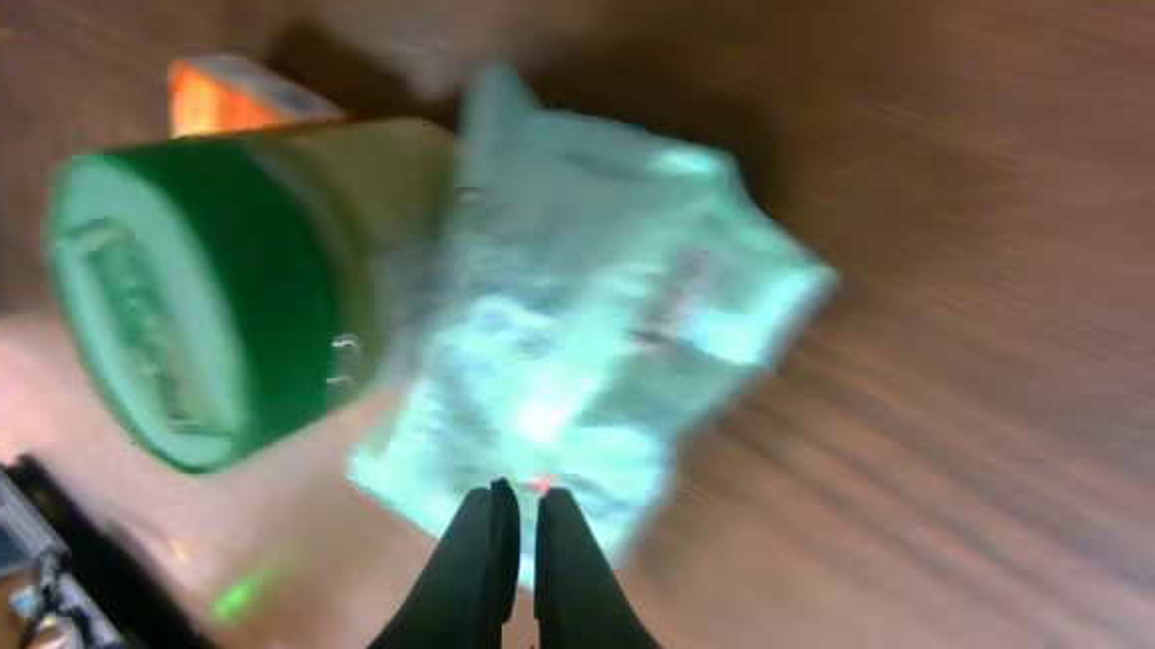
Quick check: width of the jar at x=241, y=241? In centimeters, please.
Close to 8.1 cm.
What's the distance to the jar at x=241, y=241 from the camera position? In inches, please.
Around 4.5 in.
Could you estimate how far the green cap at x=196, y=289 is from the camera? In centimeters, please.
11.3 cm or so.
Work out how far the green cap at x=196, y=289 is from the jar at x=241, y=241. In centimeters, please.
About 1.1 cm apart.
